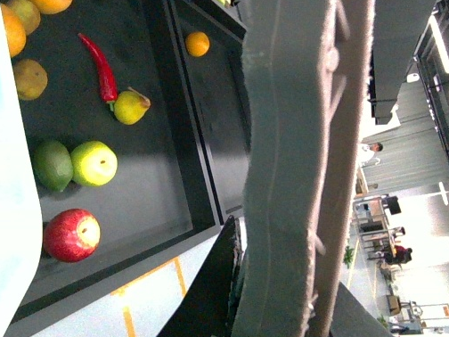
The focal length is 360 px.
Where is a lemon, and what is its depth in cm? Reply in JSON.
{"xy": [132, 105], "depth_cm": 74.5}
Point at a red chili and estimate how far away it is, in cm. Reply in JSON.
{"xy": [109, 87], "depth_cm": 73.5}
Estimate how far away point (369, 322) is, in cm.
6.4
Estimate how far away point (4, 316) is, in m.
0.186
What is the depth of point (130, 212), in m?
0.728
